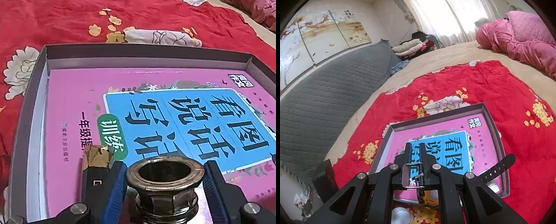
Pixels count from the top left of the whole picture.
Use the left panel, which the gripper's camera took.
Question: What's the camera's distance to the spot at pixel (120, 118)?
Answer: The depth is 20 centimeters.

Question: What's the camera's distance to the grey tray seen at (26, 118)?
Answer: The depth is 15 centimeters.

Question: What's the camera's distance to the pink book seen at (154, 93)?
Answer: The depth is 23 centimeters.

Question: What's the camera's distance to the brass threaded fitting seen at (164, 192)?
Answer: The depth is 10 centimeters.

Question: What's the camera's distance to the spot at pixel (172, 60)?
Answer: The depth is 28 centimeters.

